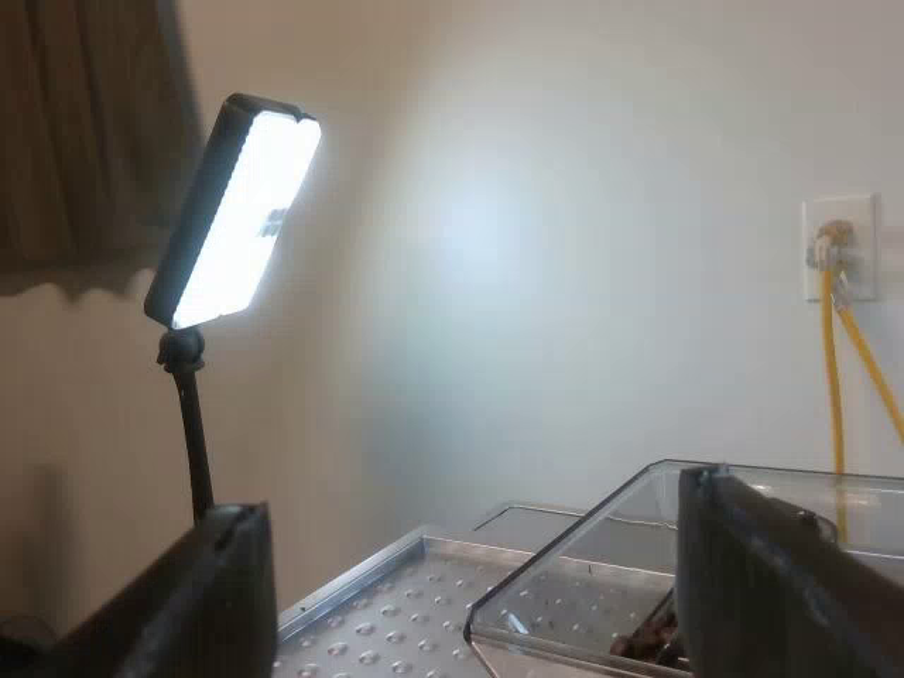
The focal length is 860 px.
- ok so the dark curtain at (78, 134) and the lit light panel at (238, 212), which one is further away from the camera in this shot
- The dark curtain.
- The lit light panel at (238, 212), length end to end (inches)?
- 11.6 in.
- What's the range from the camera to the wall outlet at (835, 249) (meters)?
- 0.989 m.
